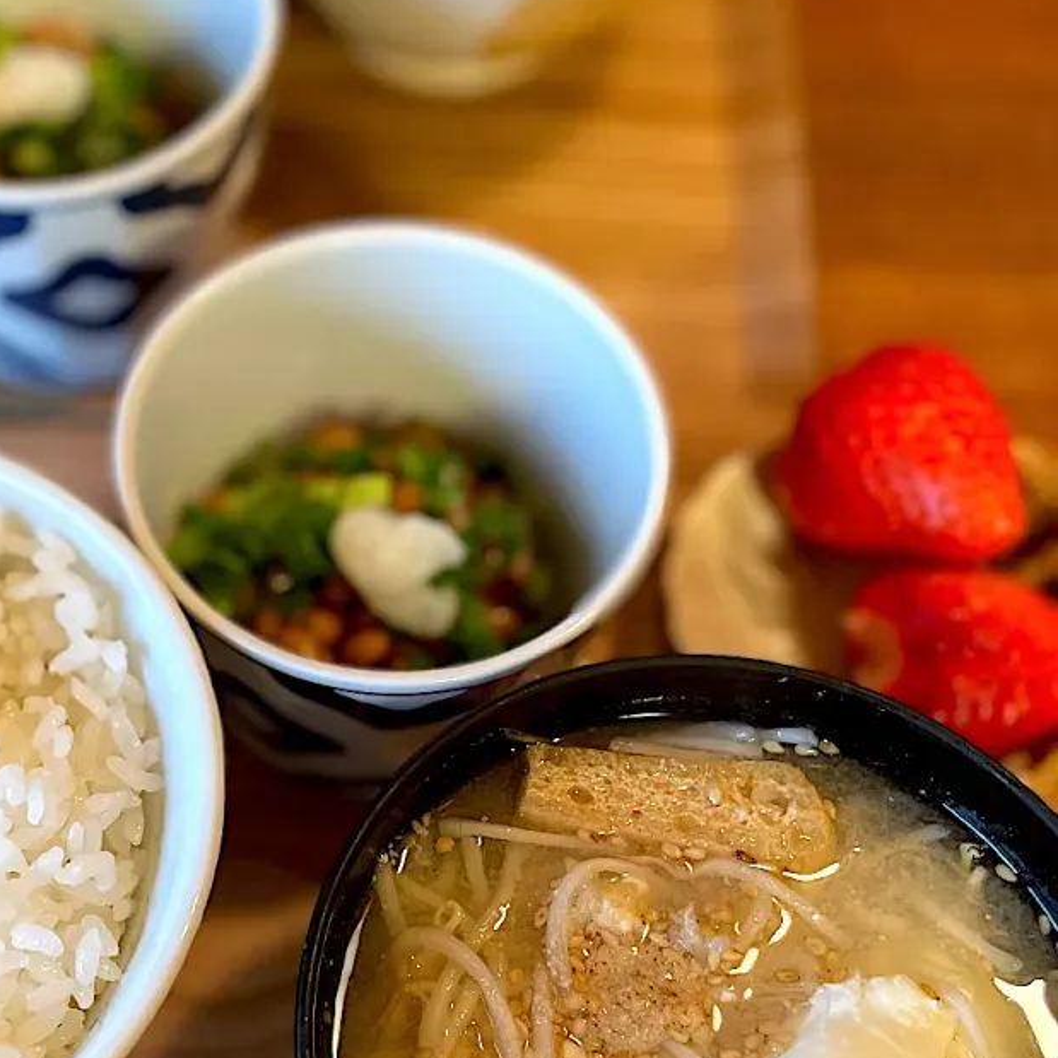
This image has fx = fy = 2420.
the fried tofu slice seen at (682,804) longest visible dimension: 4.7 centimeters
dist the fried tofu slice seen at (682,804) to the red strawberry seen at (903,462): 8.3 centimeters
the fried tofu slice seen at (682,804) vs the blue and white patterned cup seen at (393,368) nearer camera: The fried tofu slice
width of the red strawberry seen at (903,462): 3.6 centimeters
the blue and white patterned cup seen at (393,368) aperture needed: 8.7 centimeters
